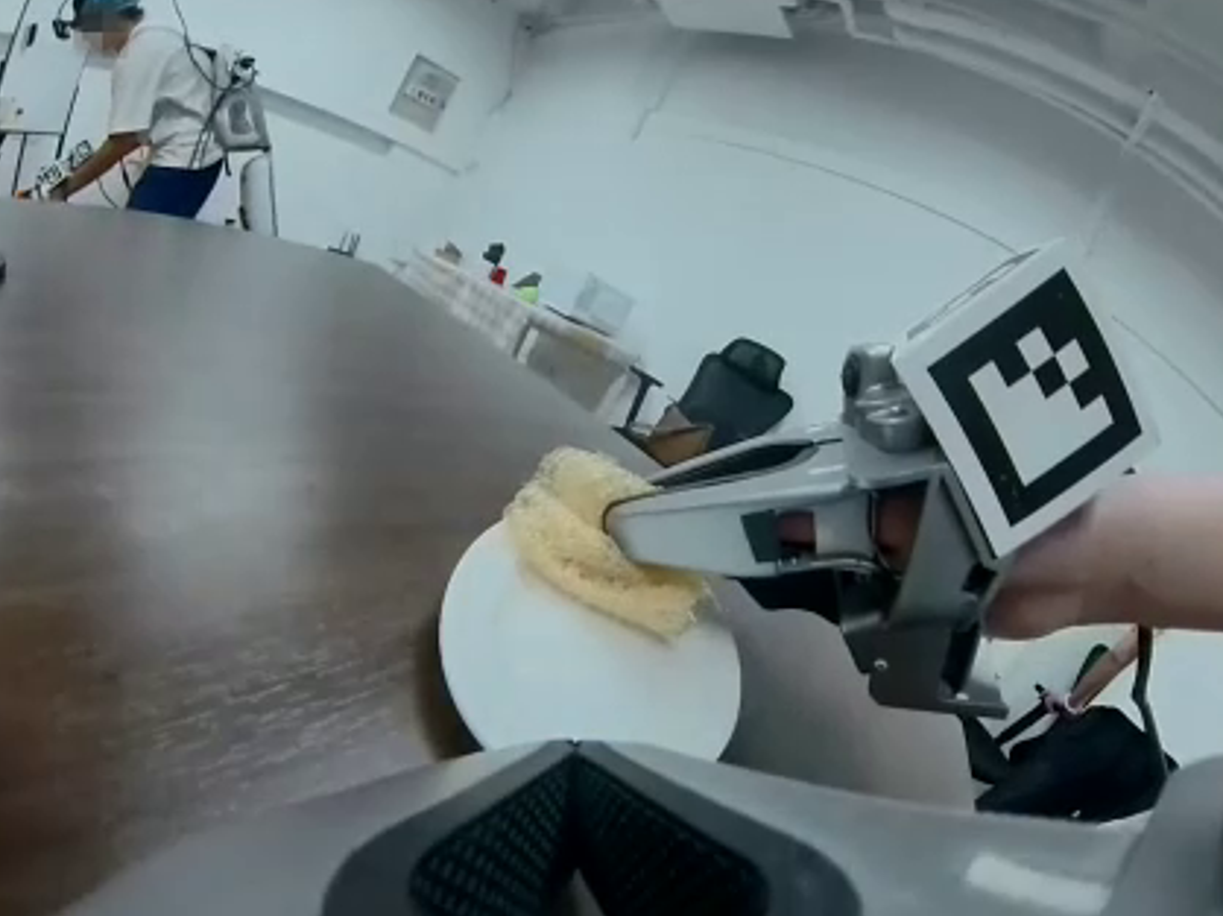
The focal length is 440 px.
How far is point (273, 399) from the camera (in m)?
0.22
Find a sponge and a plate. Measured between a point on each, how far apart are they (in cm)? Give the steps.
Sponge: at (580, 537), depth ≈ 18.6 cm
Plate: at (580, 680), depth ≈ 15.5 cm
Offset across the image ≈ 5.1 cm
Depth offset = 18.6 − 15.5 = 3.1 cm
Total distance = √(offset across the image² + depth offset²) = √(5.1² + 3.1²) = 6.0 cm
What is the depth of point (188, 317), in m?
0.26
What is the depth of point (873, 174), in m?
1.53
